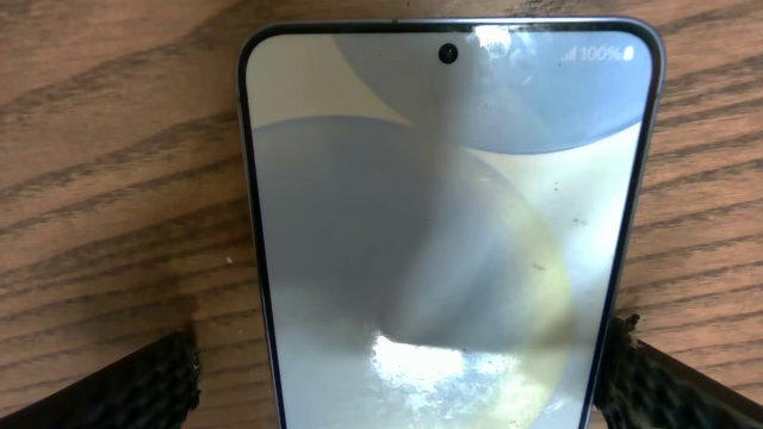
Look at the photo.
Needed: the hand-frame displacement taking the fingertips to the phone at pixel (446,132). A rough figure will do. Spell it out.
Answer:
thirteen millimetres to the right; fifty-four millimetres up; zero millimetres back
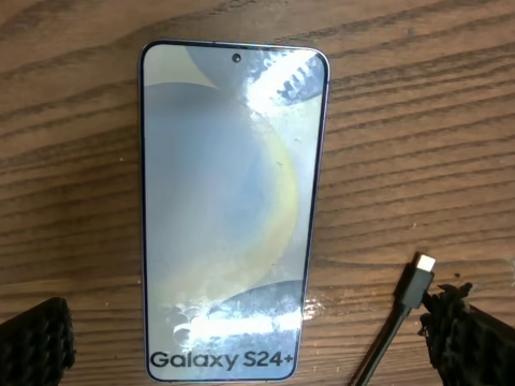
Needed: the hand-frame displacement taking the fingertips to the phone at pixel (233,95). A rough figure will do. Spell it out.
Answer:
two millimetres to the left; forty-six millimetres up; seventy-one millimetres forward
